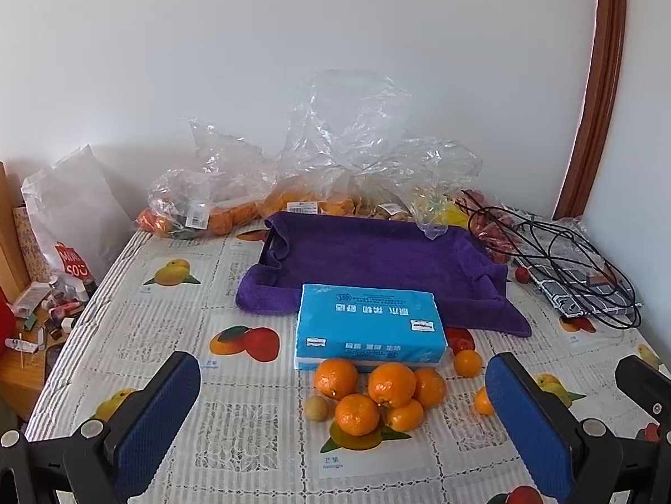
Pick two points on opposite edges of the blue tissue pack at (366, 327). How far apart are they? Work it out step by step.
True span ≈ 15.3 cm
Edges: (297, 326), (442, 329)
Span in the image = √((442 - 297)² + (329 - 326)²) = 145 px
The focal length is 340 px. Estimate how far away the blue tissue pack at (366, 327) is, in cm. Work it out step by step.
Depth = focal length · true span / span in the image = 340 · 15.3 / 145 = 35.9 cm
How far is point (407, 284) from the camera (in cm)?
49.3
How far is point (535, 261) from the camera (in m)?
0.543
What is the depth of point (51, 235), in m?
0.489
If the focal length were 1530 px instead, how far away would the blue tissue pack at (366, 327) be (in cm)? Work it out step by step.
Depth = focal length · true span / span in the image = 1530 · 15.3 / 145 = 161.4 cm
